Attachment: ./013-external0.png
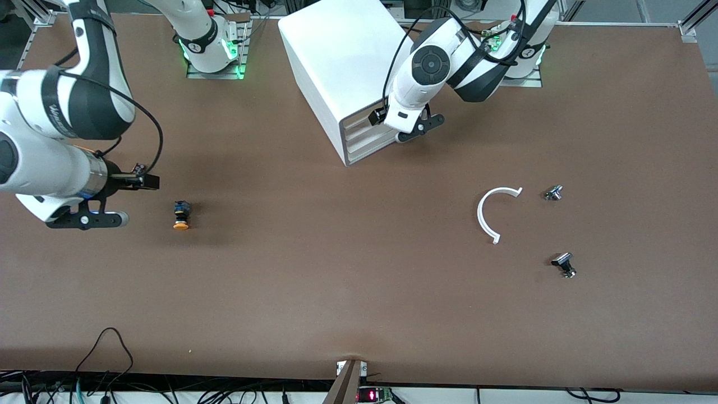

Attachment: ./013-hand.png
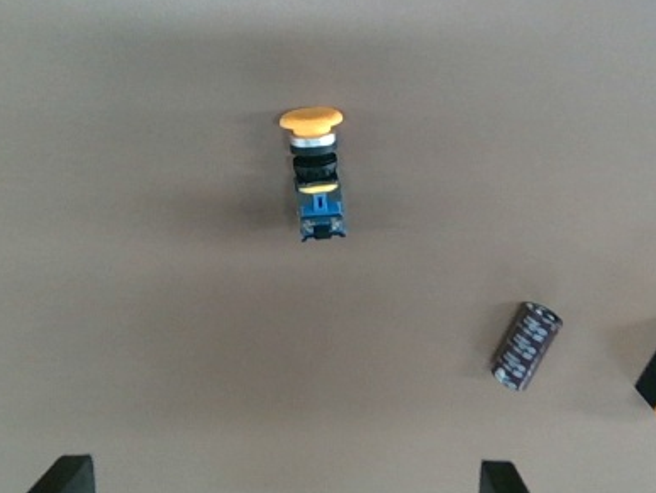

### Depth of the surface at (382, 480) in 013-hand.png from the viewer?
54.9 cm

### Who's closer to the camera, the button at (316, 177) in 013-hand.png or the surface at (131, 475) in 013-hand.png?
The button at (316, 177) in 013-hand.png

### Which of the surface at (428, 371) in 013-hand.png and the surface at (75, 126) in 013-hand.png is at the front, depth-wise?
The surface at (75, 126) in 013-hand.png

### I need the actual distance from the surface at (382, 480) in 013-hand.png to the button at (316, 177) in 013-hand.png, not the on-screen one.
28.3 cm

